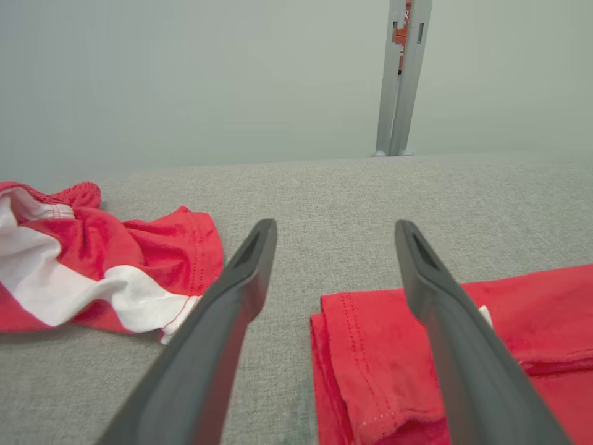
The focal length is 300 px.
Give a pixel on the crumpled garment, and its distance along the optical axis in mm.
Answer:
(54,258), 214 mm

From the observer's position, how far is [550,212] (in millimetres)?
255

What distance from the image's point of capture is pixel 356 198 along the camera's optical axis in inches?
11.47

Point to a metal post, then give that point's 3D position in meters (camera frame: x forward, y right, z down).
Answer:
(400, 73), at (0.588, 0.212, -0.304)

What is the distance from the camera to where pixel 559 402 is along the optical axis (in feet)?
0.448

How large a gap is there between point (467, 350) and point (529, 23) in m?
0.754

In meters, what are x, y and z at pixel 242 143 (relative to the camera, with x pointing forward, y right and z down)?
(0.666, -0.116, -0.172)

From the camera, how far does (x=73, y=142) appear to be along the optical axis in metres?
0.654

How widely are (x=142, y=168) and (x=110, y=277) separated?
583mm

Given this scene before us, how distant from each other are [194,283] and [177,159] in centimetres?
54.7

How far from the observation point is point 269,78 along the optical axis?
0.587 m

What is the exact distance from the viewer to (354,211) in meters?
0.273

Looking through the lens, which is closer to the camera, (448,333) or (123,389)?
(448,333)

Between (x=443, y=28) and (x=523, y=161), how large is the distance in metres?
0.338

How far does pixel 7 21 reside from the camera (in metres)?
0.517

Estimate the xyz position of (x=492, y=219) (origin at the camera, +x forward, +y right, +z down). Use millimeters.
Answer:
(252, 174, -3)

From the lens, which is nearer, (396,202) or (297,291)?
(297,291)

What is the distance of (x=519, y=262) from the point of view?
20.9 cm
